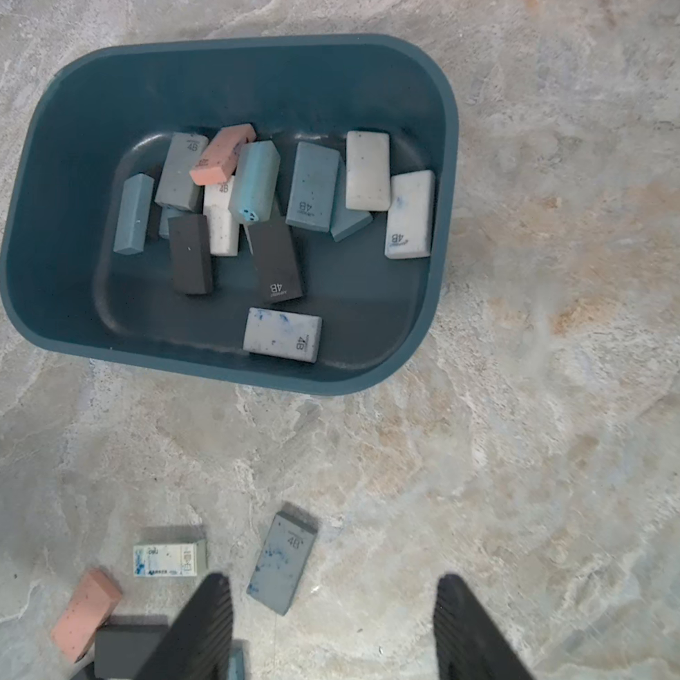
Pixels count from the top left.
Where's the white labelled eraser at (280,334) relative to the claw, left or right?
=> left
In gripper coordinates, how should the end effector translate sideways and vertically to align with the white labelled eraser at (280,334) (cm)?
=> left 3.5 cm, then down 3.2 cm
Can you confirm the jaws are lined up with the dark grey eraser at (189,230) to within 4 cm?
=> nope
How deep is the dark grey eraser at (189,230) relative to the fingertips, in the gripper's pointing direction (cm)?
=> 21.4 cm
